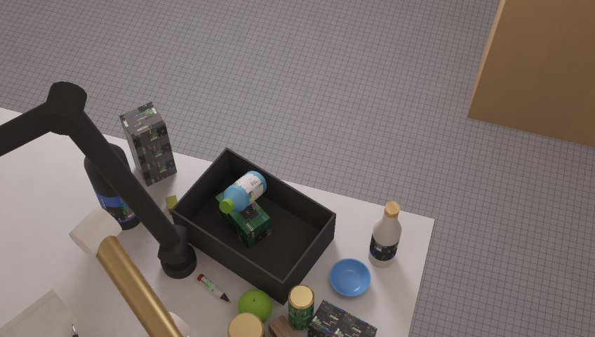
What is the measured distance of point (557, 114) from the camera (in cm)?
271.6

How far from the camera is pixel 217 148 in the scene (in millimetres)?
2804

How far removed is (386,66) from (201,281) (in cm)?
152.9

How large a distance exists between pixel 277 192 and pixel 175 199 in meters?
0.241

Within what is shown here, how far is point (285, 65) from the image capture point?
3002mm

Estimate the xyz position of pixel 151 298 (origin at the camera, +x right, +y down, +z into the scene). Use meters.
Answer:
(-0.241, 0.216, 1.298)

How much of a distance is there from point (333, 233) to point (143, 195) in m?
0.477

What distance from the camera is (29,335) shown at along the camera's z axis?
141.9cm

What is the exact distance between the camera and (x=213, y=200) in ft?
6.060

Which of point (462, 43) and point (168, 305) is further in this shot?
point (462, 43)

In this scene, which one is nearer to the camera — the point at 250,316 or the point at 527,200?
the point at 250,316

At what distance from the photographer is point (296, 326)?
166.2 centimetres

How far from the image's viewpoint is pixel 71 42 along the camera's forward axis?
305.6 cm

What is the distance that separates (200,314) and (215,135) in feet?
3.990

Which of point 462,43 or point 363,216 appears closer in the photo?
point 363,216

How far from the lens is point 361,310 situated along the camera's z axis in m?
1.710

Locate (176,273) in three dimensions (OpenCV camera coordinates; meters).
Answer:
(-0.266, 0.230, 1.718)
